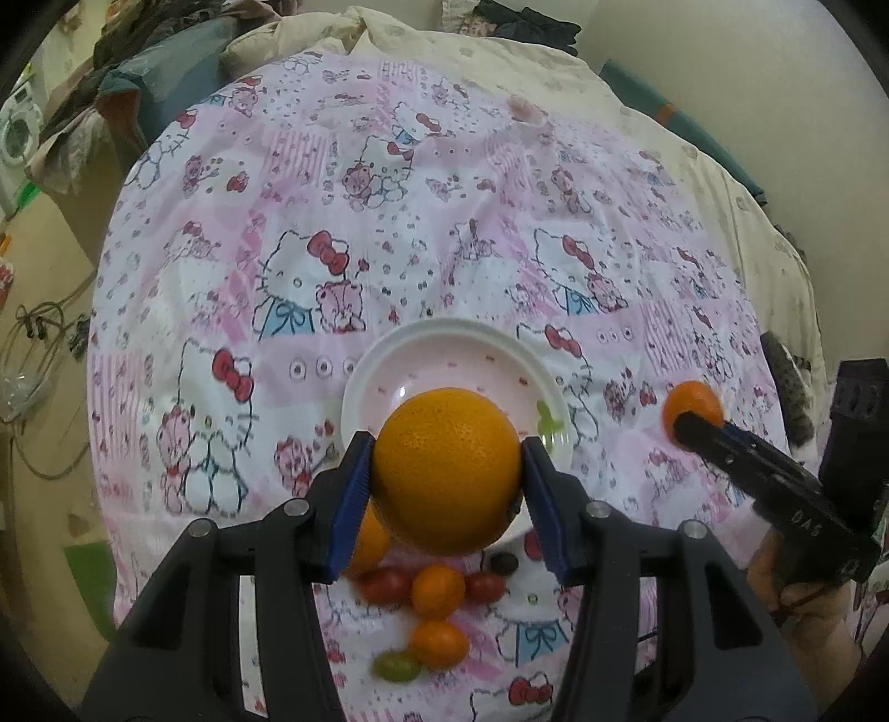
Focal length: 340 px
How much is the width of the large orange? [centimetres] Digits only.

4.8

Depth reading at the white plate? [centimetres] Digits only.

28.2

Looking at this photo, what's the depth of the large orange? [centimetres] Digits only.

9.6

